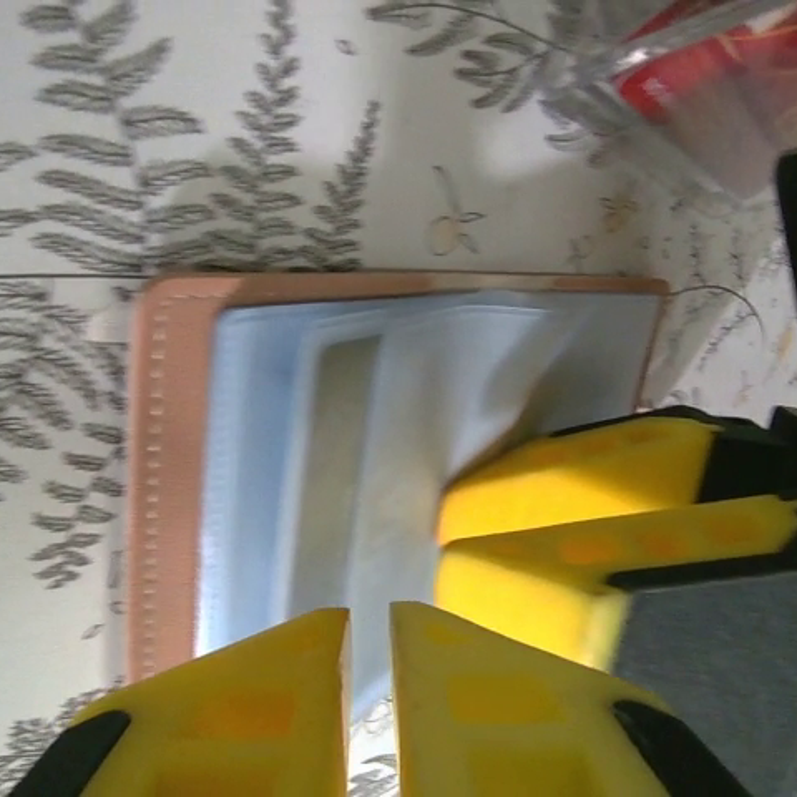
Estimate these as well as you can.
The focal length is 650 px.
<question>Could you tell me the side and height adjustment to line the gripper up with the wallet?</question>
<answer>1.0cm to the left, 2.1cm up</answer>
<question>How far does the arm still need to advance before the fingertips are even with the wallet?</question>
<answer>3.1cm</answer>
